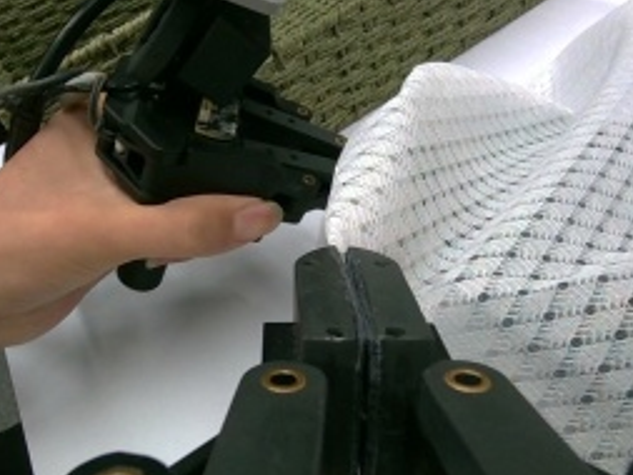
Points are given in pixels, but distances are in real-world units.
- point-to-point distance point 108,268–point 231,231: 49mm
- point 231,231 depth: 197mm
- estimated 3D distance, point 589,18 to point 253,296: 295mm
- depth at point 481,16: 381mm
